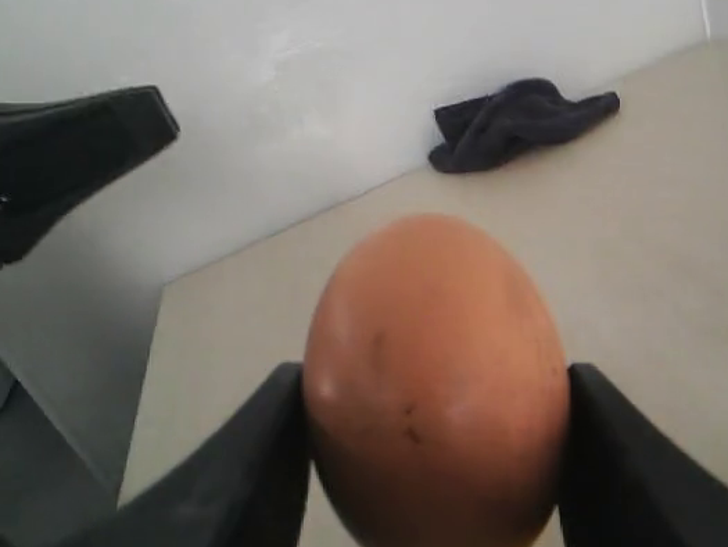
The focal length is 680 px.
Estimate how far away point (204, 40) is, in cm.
67.7
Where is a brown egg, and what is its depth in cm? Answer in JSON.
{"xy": [438, 394], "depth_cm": 9.3}
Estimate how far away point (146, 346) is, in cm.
78.5
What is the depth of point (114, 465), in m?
0.819
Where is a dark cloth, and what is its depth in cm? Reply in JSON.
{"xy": [488, 131], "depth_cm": 72.7}
